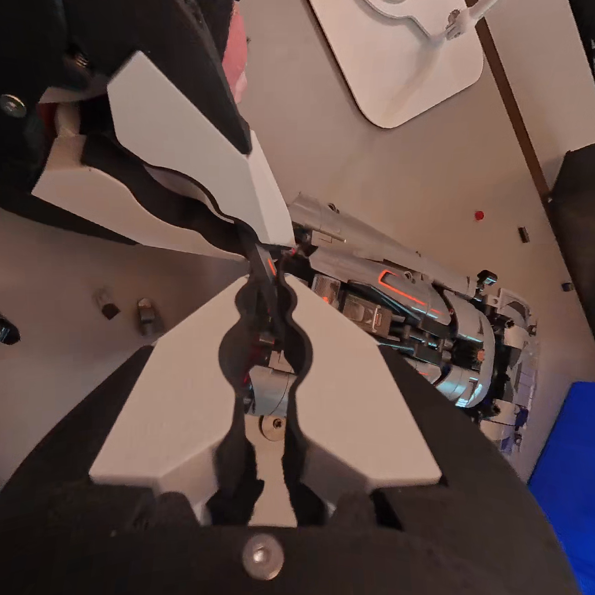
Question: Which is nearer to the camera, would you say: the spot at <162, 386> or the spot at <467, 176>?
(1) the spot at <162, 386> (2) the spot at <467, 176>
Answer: (1)

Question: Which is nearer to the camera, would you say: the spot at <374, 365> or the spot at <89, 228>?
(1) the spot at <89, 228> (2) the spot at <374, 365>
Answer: (2)

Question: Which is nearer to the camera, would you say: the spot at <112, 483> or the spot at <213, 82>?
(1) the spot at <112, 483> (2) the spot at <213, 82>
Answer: (1)

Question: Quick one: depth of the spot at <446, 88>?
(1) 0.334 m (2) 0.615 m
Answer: (1)

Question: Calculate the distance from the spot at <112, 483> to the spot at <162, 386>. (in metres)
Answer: 0.024 m.

